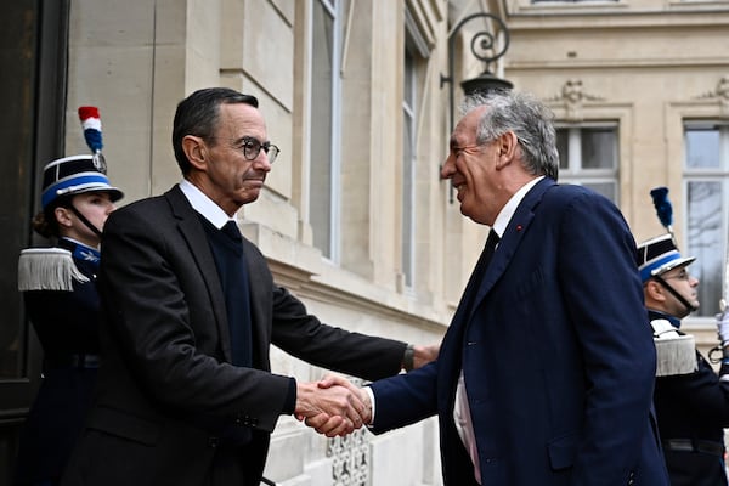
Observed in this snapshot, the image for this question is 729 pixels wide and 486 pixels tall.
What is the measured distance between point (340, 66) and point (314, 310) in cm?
273

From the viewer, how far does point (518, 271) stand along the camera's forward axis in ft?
9.77

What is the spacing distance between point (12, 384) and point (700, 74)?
15.4 meters

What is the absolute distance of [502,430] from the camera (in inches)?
116

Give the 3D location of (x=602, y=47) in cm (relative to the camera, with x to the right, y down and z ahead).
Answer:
(383, -315, 1848)

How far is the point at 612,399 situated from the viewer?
2752 millimetres

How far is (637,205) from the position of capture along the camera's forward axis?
17.9 meters

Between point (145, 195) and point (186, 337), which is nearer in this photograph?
point (186, 337)

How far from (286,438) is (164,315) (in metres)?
2.53

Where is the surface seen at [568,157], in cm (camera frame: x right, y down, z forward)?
(333, -140, 1873)

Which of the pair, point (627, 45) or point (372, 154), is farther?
point (627, 45)

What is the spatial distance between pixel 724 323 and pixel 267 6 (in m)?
2.64

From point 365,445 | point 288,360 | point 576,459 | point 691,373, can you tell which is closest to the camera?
point 576,459

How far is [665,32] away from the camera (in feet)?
60.3

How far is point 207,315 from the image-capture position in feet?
10.4

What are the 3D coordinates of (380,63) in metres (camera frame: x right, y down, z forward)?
(0.13, -1.40, 8.94)

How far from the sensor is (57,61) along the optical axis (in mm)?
4953

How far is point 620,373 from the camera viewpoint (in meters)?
2.76

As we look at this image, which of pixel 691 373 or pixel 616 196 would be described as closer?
pixel 691 373

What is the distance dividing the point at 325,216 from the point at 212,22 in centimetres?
309

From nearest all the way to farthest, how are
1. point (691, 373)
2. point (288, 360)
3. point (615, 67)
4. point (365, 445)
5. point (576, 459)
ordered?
1. point (576, 459)
2. point (691, 373)
3. point (288, 360)
4. point (365, 445)
5. point (615, 67)

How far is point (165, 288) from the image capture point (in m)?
3.08

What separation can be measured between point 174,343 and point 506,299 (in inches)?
34.8
